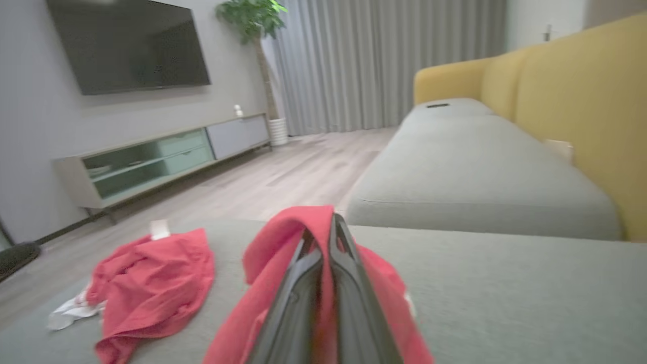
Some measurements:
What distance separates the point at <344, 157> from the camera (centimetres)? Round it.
240
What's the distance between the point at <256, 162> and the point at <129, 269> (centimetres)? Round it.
264
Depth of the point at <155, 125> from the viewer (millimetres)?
2229
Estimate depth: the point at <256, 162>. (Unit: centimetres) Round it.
285
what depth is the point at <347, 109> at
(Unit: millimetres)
3774
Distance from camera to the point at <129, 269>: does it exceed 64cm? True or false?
false
